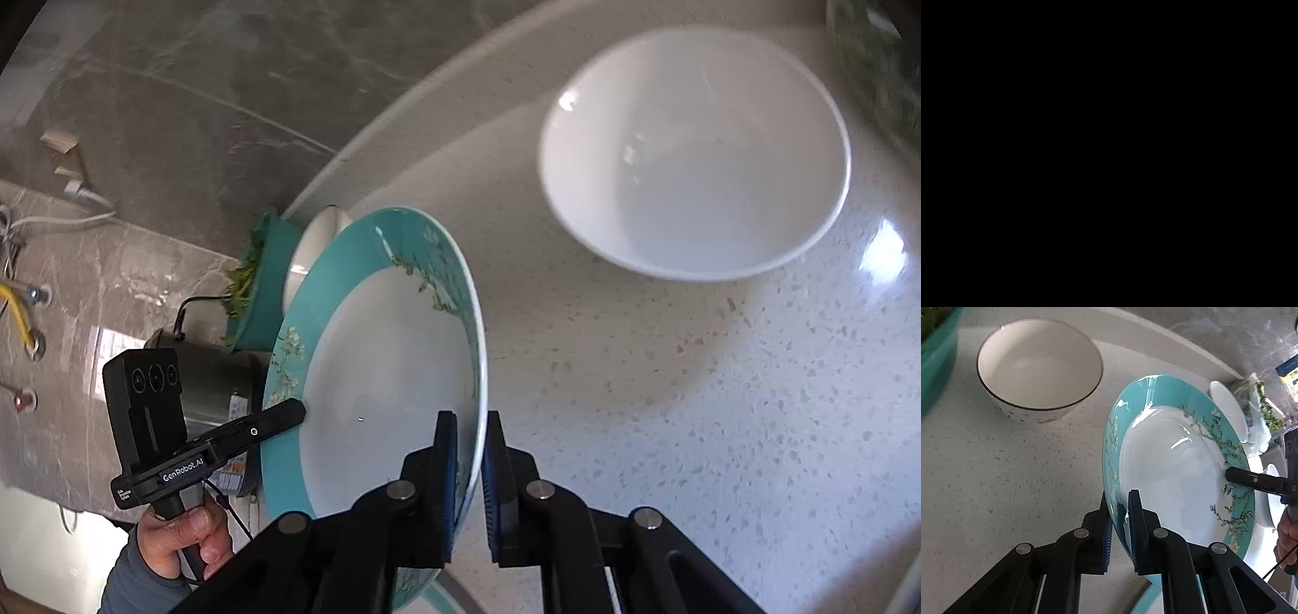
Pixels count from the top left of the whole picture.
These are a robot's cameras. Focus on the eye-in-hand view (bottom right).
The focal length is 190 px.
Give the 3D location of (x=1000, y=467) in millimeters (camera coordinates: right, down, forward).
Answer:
(-83, 6, 125)

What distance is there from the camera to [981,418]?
0.128 metres

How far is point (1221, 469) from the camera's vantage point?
0.161 m

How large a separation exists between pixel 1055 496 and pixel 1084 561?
0.080 meters

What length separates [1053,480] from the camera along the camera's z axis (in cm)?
14.0

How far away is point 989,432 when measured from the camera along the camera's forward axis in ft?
0.421

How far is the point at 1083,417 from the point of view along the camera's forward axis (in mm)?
168

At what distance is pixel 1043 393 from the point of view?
0.159 meters

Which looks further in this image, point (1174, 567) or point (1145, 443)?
point (1145, 443)

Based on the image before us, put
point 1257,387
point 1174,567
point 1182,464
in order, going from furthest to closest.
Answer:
point 1257,387 → point 1182,464 → point 1174,567

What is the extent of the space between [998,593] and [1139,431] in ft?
0.437

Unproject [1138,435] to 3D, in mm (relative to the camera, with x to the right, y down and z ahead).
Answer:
(22, -19, 140)

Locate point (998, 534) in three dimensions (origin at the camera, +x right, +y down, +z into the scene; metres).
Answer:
(-0.080, 0.053, 0.110)

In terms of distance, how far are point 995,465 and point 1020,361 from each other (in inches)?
4.21

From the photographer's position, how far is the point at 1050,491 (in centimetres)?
13.6

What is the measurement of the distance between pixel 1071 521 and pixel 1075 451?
5.6cm

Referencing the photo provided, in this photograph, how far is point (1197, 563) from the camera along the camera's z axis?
62 millimetres

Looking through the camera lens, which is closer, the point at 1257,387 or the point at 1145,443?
the point at 1145,443

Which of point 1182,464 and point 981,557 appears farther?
point 1182,464

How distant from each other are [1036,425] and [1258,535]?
50.1 centimetres

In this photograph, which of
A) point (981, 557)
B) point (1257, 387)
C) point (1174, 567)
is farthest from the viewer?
point (1257, 387)

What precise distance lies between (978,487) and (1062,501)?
0.220 ft

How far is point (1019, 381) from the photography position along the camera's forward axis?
15.2cm
